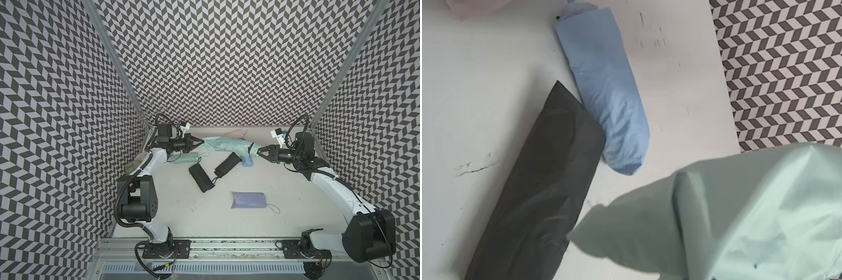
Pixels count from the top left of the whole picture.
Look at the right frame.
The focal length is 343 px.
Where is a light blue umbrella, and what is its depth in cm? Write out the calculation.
Position in the image: (606, 81)
Edge pixels: (574, 80), (628, 60)
Span in the image = √((628 − 574)² + (80 − 60)²) = 58 px
True span ≈ 6.2 cm
Depth = focal length × true span ÷ span in the image = 343 × 6.2 ÷ 58 = 36.7 cm
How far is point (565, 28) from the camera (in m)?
0.352
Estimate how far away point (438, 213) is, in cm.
24.2
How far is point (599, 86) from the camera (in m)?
0.360
